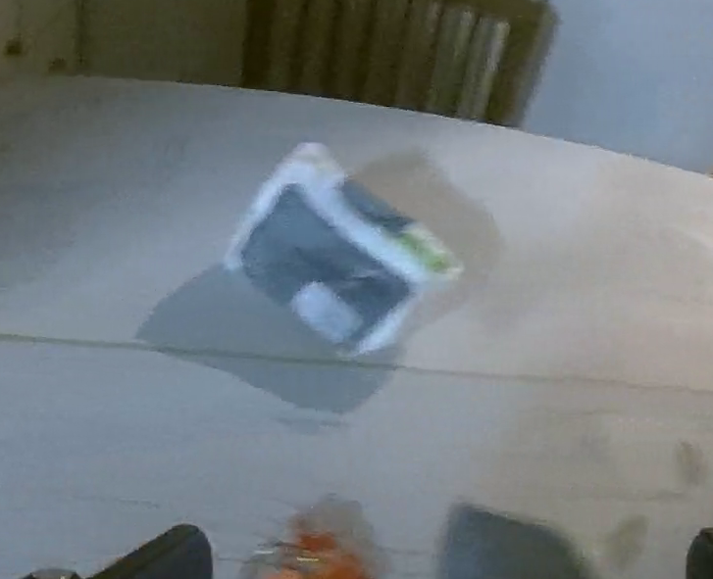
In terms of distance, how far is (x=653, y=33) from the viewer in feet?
4.022

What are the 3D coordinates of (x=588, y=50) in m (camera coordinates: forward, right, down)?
(1.251, 0.412, -0.449)

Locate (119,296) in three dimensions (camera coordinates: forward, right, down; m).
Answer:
(0.384, -0.129, 0.002)

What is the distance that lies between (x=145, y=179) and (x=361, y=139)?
0.561 feet

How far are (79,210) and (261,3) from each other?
708 millimetres

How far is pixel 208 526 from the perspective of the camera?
285mm

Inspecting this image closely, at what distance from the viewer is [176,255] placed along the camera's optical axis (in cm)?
41.9

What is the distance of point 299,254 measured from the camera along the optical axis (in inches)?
14.95

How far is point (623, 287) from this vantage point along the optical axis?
1.519 ft

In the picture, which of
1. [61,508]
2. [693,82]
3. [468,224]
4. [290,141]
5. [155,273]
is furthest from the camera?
[693,82]

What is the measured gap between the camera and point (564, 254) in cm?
48.2

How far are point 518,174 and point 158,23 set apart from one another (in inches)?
33.82

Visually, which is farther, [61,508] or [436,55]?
[436,55]

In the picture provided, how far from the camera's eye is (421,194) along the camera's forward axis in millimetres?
511

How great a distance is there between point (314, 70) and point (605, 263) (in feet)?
2.587

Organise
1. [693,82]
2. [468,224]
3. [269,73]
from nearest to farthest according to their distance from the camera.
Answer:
[468,224], [269,73], [693,82]

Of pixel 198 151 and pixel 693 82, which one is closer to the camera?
pixel 198 151

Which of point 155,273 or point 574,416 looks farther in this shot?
point 155,273

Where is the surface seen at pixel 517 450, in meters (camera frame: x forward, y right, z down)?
(0.342, 0.077, 0.077)

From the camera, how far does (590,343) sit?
1.355ft

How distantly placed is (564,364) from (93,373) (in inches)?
9.84

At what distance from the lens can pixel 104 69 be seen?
3.980 feet

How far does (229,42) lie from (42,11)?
36.6 cm
